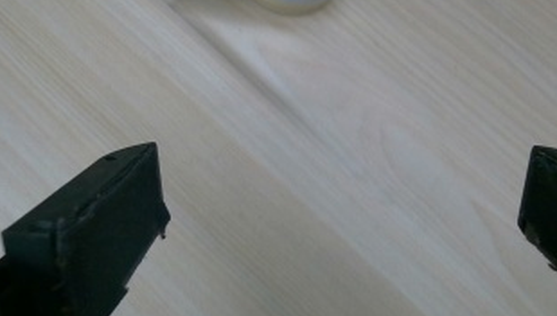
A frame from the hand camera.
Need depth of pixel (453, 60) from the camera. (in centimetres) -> Maybe 25.4 centimetres.
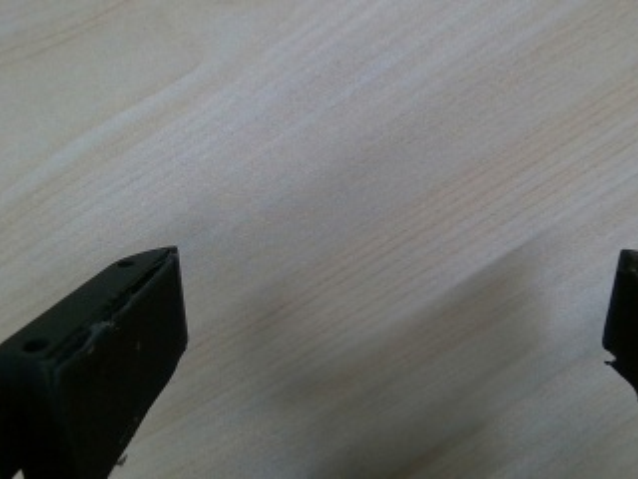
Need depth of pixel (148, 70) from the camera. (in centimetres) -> Maybe 13.5 centimetres.
